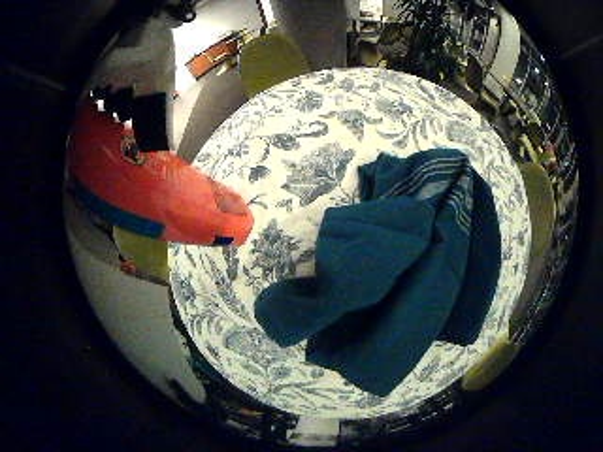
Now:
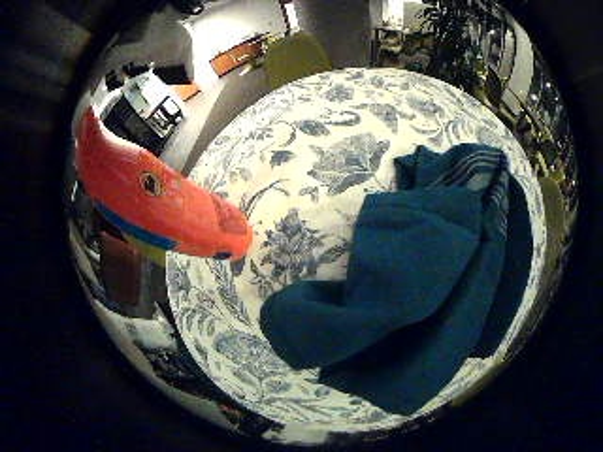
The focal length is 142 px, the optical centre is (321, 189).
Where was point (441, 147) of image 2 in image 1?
[406, 150]
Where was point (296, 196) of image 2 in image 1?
[274, 209]
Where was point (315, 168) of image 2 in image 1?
[288, 182]
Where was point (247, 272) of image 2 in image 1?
[241, 275]
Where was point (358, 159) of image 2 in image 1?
[326, 170]
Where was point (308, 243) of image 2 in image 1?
[287, 248]
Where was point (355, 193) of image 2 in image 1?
[323, 202]
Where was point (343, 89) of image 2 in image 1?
[313, 97]
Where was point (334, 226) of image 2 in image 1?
[307, 233]
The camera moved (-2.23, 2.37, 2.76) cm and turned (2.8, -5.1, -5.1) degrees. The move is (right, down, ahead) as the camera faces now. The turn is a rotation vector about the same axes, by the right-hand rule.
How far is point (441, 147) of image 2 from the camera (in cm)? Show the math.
Match in image 1: (406, 150)
Lens distortion: too large to triangulate
Depth: about 17.7 cm
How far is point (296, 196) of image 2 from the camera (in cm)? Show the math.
Match in image 1: (274, 209)
Lens distortion: small
Without the rotation = (274, 209) rotated by (-2.8, 5.1, 5.1) degrees = (286, 212)
Shift in y = 212 - 196 = 16 px
Pixels from centre = 212 - 189 = 23 px
Depth = (focal length * move down - pixels from centre * move ahead) / shift = (142 * 2.37 - 23 * 2.76) / 16 = (336.54 - 63.48) / 16 = 273.06 / 16 = 17.1 cm
